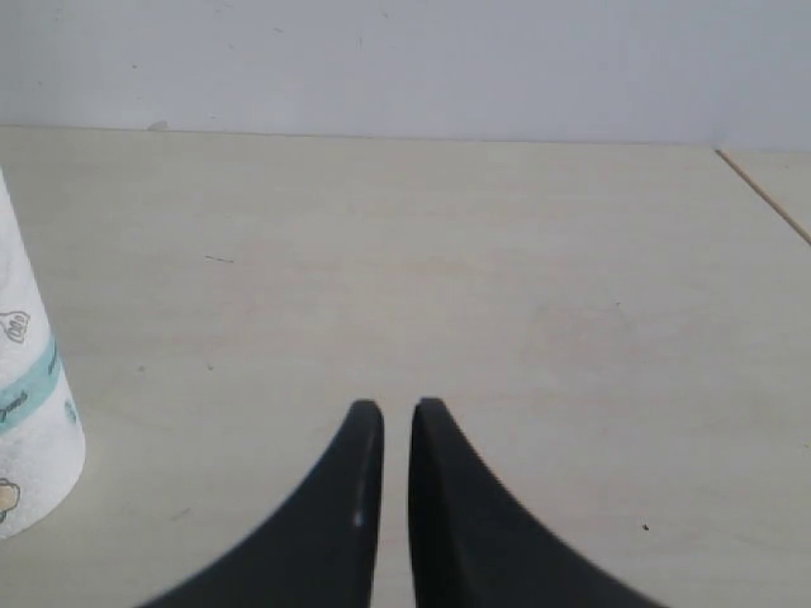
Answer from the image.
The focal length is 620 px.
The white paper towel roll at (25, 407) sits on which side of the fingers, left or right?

left

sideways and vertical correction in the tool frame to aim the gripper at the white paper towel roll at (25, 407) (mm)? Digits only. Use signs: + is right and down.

[-156, 70]

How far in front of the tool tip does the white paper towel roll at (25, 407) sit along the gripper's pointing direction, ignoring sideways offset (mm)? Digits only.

129

